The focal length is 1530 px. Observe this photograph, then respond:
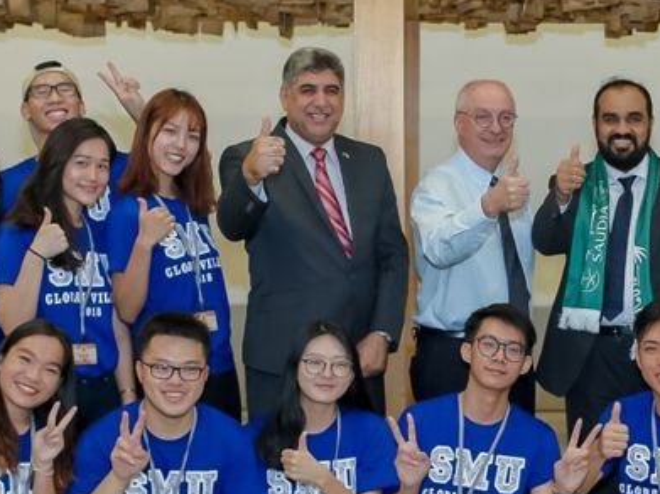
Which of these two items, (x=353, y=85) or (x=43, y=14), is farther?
(x=43, y=14)

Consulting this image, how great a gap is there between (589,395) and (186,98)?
1.54 m

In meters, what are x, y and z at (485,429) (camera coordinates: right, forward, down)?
(0.42, 4.16, 0.50)

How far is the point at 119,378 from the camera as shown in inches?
183

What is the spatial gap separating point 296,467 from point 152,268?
3.04ft

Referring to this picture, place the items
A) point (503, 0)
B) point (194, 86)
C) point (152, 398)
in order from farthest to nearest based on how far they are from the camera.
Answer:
1. point (194, 86)
2. point (503, 0)
3. point (152, 398)

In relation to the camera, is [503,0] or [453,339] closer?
[453,339]

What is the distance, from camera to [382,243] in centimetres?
474

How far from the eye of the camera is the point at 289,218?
4.70 metres

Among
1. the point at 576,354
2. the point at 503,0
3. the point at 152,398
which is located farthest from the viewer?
the point at 503,0

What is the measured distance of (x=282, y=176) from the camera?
15.5 ft

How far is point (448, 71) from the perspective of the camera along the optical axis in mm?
10096

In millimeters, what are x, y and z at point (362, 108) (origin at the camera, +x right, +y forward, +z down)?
(102, 4793, -430)

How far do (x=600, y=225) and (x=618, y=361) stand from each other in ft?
1.43

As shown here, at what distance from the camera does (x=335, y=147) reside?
4738mm

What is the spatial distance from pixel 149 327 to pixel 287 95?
104 cm

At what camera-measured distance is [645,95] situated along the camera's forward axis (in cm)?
480

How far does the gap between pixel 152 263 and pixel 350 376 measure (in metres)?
0.84

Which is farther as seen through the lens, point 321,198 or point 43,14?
point 43,14

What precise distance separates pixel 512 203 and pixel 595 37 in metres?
5.88

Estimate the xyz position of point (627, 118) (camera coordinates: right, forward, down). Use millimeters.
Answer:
(926, 4732, -401)

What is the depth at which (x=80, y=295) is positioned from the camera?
4521 mm

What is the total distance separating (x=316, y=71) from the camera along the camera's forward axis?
466cm
